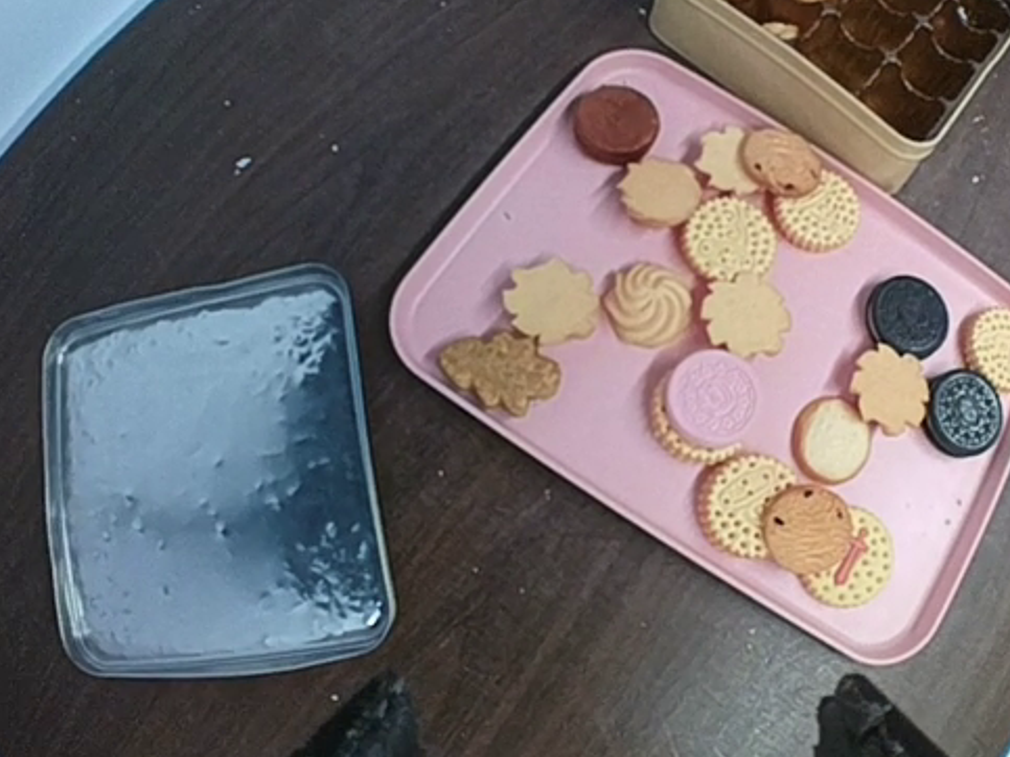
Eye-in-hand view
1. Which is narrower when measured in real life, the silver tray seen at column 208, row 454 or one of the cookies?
the cookies
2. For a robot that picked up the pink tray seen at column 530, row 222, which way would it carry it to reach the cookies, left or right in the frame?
right
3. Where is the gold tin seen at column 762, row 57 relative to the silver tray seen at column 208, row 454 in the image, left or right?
right
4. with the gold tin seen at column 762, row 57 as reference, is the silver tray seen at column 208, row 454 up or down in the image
down
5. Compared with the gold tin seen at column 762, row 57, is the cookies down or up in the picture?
down
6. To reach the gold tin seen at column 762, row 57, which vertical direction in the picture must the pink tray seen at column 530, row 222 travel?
up
